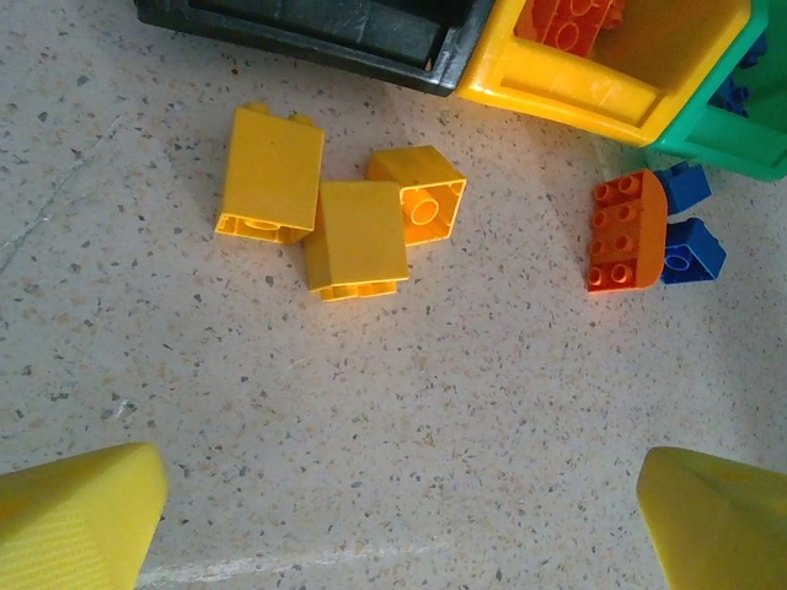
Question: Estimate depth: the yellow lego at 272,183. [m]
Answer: roughly 0.164 meters

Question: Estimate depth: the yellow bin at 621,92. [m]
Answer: roughly 0.224 meters

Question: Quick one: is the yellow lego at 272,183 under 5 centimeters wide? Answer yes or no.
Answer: yes

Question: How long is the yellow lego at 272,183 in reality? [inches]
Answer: roughly 1.9 inches

